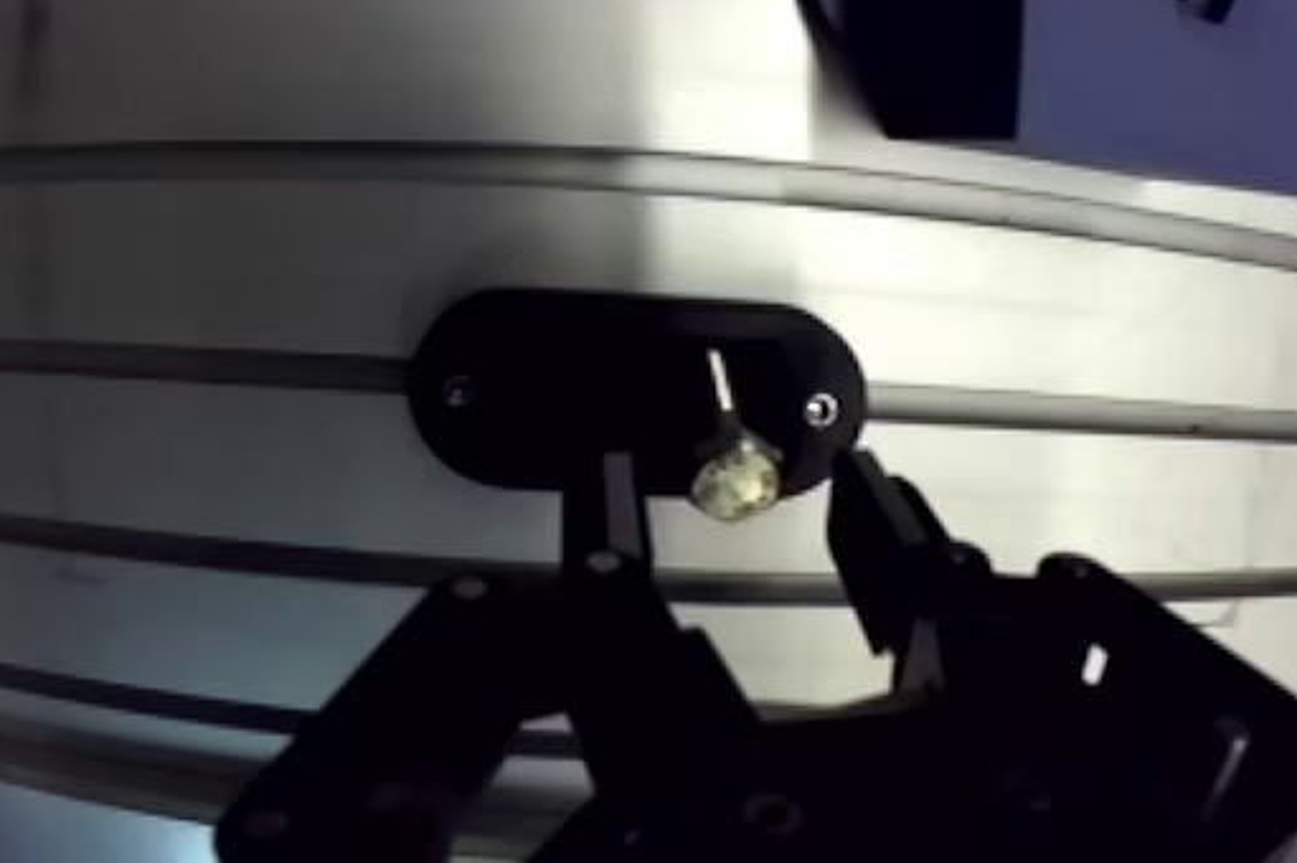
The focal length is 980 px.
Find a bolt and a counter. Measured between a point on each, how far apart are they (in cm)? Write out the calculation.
Bolt: at (734, 480), depth ≈ 18.0 cm
Counter: at (133, 239), depth ≈ 21.9 cm
Gap in the image plane ≈ 14.7 cm
Depth gap = 21.9 - 18.0 = 3.9 cm
Distance = √(gap in the image plane² + depth gap²) = √(14.7² + 3.9²) = 15.2 cm
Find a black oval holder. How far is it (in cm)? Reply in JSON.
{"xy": [564, 379], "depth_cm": 21.4}
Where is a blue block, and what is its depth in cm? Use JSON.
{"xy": [1123, 64], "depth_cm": 13.9}
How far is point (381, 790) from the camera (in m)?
0.094
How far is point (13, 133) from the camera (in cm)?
21.1
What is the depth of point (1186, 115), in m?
0.141
